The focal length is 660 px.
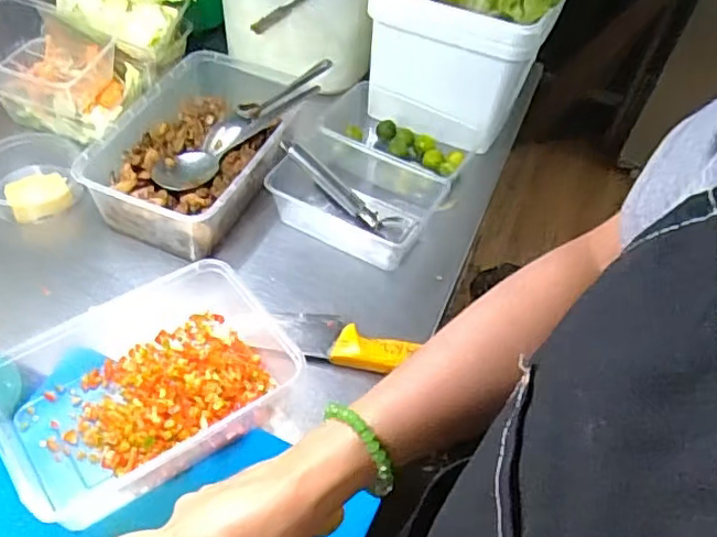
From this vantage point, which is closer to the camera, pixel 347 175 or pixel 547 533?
pixel 547 533

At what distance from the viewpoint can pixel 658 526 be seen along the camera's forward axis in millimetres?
181

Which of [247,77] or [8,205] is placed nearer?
[8,205]

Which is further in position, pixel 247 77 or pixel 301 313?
pixel 247 77

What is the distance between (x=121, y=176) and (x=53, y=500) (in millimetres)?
341

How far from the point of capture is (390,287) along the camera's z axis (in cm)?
68.3

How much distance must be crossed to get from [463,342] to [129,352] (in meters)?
0.32

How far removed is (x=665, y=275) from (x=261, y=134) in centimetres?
56.7

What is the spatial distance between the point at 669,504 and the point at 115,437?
0.43 metres

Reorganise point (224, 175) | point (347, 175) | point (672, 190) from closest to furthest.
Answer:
1. point (672, 190)
2. point (224, 175)
3. point (347, 175)

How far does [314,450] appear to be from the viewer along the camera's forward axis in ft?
1.20

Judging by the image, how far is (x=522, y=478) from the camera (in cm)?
23.2

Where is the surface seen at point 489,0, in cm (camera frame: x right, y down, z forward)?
(14.9, -31.0, 82.1)

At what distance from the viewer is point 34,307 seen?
62.4 centimetres

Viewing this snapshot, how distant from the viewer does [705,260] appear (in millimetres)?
214

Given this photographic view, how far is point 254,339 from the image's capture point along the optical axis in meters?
0.59

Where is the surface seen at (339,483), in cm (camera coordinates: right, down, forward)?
(-1.1, 11.9, 35.4)

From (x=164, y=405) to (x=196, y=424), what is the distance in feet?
0.10

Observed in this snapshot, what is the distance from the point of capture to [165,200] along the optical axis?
2.214ft

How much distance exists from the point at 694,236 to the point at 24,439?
49.4 centimetres

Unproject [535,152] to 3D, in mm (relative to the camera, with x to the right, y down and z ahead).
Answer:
(505, -327, 2002)

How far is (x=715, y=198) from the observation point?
22.2 centimetres

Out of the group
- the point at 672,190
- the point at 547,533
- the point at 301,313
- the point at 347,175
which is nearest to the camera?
the point at 547,533
